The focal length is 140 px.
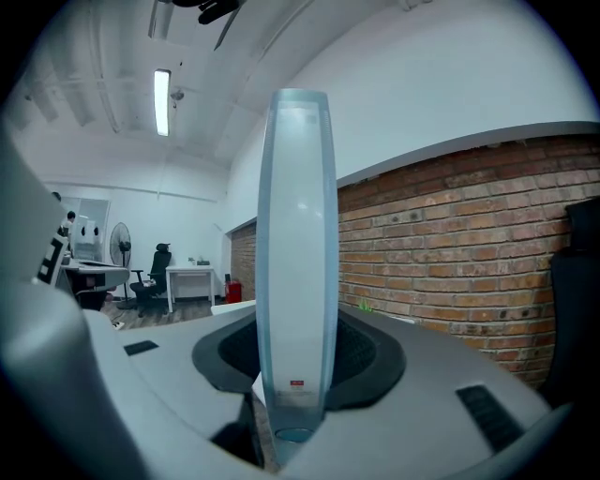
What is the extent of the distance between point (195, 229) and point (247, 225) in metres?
1.477

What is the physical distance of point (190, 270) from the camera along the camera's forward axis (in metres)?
2.049

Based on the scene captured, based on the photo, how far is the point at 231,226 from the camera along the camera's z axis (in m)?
2.317

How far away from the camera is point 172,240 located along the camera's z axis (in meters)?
2.269

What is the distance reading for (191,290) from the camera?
239.2 cm

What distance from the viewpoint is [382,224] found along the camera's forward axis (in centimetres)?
64.0

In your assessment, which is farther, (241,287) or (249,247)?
(241,287)

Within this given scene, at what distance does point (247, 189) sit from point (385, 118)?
1734 mm

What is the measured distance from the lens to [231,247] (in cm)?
284.7

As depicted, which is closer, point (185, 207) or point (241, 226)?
point (241, 226)

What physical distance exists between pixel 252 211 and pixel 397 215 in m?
1.411

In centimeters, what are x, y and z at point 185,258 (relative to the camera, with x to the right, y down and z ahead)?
(-234.3, 42.7, 238.2)

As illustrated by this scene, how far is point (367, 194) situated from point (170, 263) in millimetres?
3388

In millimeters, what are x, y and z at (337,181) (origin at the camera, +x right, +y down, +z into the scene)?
(195, -298, 717)

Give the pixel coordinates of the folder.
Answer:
(297,263)

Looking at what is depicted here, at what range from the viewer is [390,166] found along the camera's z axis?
1.762 feet

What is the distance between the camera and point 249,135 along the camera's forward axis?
6.961ft

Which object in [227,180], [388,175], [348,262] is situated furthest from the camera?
[227,180]
